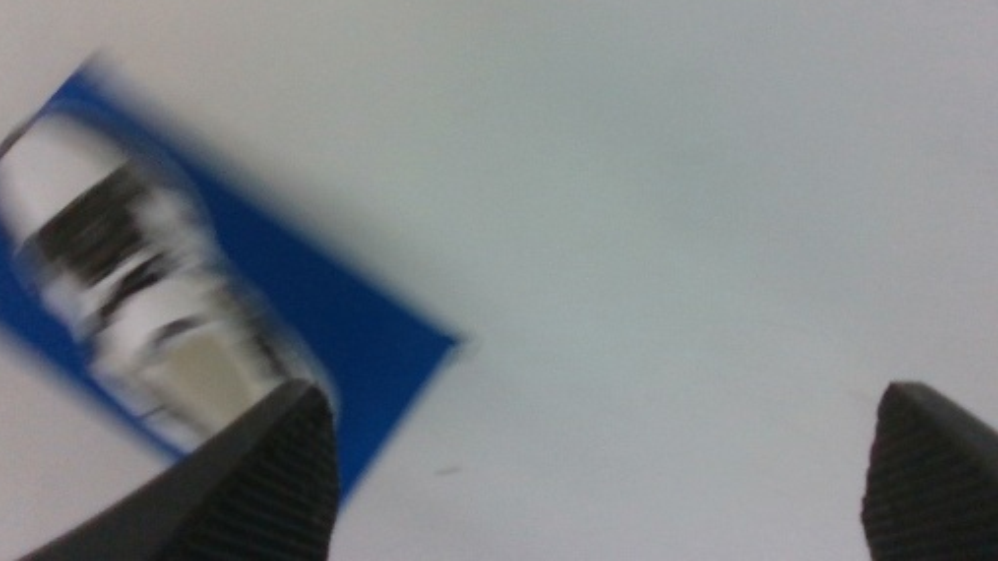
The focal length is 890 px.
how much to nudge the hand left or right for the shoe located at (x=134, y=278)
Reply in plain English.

Should be 15.0 centimeters to the left.

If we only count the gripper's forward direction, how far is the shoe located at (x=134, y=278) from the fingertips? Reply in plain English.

Approximately 17.4 centimeters.

